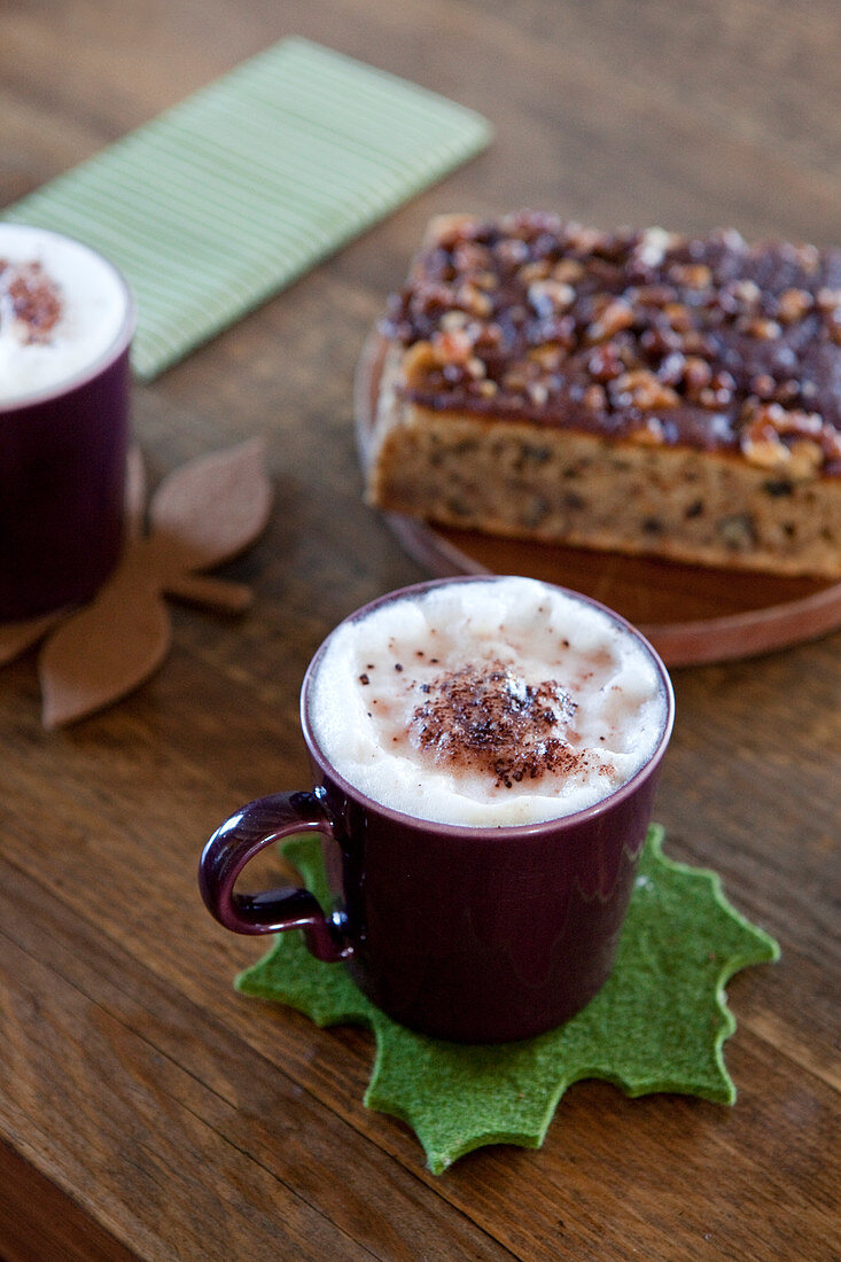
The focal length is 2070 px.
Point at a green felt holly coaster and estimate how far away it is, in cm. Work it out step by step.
Pixel: (600, 1042)
Endpoints: (243, 992), (778, 955)
Span in pixels = √((778 - 243)² + (992 - 955)²) = 536 px
Real span ≈ 13.0 cm
Depth = focal length × real span / span in pixels = 2070 × 13.0 / 536 = 50.2 cm
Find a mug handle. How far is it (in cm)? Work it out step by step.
Pixel: (269, 901)
Endpoints: (241, 809), (317, 958)
Span in pixels = √((317 - 241)² + (958 - 809)²) = 167 px
Real span ≈ 3.7 cm
Depth = focal length × real span / span in pixels = 2070 × 3.7 / 167 = 45.9 cm
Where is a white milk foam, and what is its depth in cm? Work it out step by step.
Pixel: (491, 699)
Endpoints: (310, 702), (666, 704)
Span in pixels = √((666 - 310)² + (704 - 702)²) = 356 px
Real span ≈ 8.0 cm
Depth = focal length × real span / span in pixels = 2070 × 8.0 / 356 = 46.5 cm
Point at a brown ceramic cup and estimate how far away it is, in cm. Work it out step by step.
Pixel: (449, 893)
Endpoints: (199, 873), (627, 904)
Span in pixels = √((627 - 199)² + (904 - 873)²) = 429 px
Real span ≈ 9.6 cm
Depth = focal length × real span / span in pixels = 2070 × 9.6 / 429 = 46.3 cm
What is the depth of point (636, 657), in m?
0.48
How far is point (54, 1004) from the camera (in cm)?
51.0
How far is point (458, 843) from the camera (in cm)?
43.9
